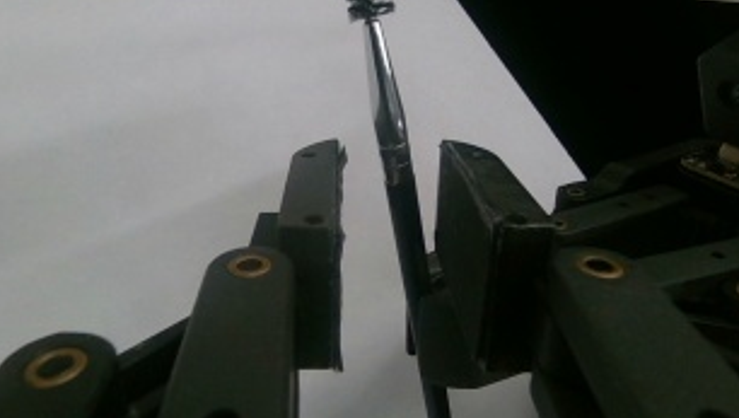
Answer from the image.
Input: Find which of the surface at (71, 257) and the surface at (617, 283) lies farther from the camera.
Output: the surface at (71, 257)
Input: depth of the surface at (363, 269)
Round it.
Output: 0.24 m
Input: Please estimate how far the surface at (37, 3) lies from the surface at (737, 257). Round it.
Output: 0.22 m
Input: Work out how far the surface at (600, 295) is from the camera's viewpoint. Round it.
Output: 0.07 m
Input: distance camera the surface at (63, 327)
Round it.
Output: 0.14 m
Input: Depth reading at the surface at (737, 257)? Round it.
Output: 0.12 m
